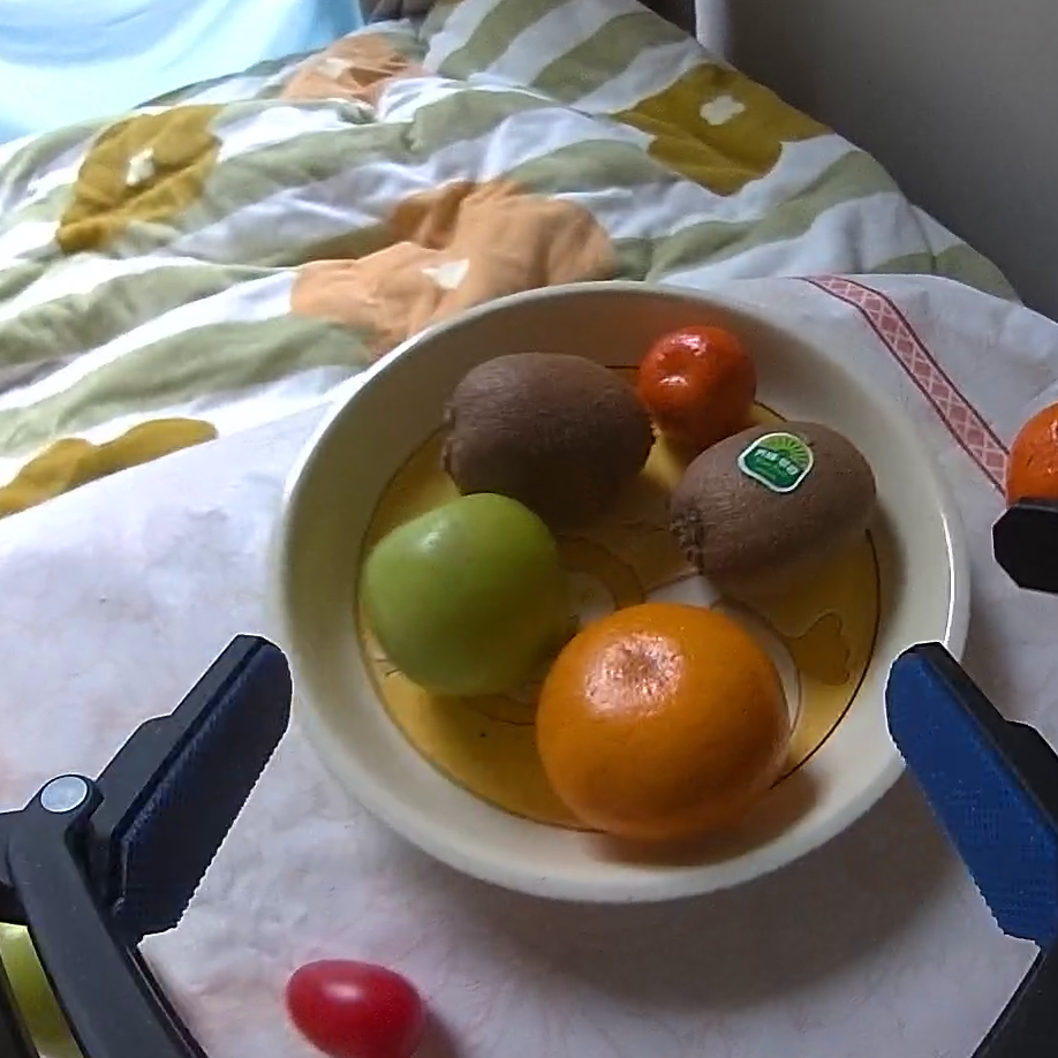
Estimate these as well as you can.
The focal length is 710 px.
Which is farther from the spot the photo was taken from, the green apple seen at (469, 609) or the orange seen at (662, 707)? Answer in a sentence.
Of the green apple seen at (469, 609) and the orange seen at (662, 707), the more distant from the viewpoint is the green apple.
What is the depth value of the red cherry tomato seen at (361, 1014), in meters? Answer in a sentence.
The red cherry tomato seen at (361, 1014) appears at a camera distance of 0.117 m.
Judging by the image, how wide do you think the green apple seen at (469, 609) is, in meters? Tell me briefly.
The green apple seen at (469, 609) measures 0.049 m across.
Can you tell how far the bowl is from the camera, in meters? Tell me briefly.
The camera is separated from the bowl by 0.229 m.
